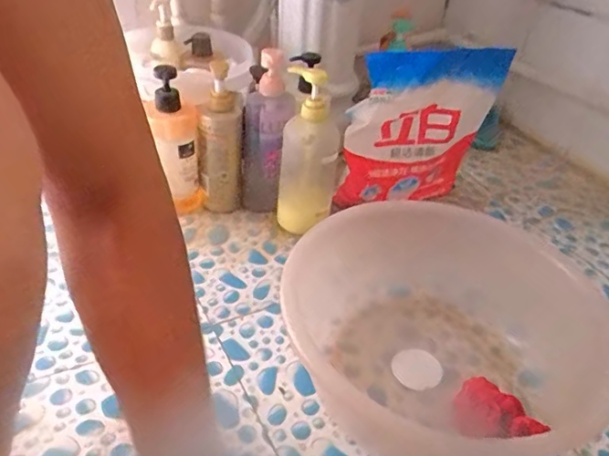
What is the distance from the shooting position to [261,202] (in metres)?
0.867

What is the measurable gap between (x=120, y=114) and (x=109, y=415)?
399 millimetres

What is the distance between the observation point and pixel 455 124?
807mm

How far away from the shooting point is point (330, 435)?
0.557 metres

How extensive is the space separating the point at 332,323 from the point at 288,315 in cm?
19.0

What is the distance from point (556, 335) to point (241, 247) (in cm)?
46.7

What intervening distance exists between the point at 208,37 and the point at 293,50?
0.510 feet

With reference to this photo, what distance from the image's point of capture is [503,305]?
2.219 feet

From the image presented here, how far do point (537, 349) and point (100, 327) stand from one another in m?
0.561

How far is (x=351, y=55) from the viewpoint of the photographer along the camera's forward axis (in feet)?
3.451

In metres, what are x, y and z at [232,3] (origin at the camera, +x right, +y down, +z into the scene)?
(-0.140, -0.441, 1.012)

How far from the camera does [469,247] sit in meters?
0.688

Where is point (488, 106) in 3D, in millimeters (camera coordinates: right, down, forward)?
(296, -197, 812)

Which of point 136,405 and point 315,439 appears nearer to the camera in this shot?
point 136,405

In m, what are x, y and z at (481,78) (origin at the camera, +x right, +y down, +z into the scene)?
(0.288, -0.242, 0.818)

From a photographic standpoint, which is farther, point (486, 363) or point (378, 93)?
point (378, 93)

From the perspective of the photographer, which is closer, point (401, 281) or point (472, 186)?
point (401, 281)

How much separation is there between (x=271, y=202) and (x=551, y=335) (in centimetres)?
46.7

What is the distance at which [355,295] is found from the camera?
0.739m

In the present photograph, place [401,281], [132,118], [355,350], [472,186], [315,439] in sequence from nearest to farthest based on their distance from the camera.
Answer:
[132,118]
[315,439]
[355,350]
[401,281]
[472,186]

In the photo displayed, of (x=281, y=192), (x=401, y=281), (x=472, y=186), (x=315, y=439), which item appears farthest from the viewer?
(x=472, y=186)

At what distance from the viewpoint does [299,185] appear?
0.826m

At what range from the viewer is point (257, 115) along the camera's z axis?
0.787m
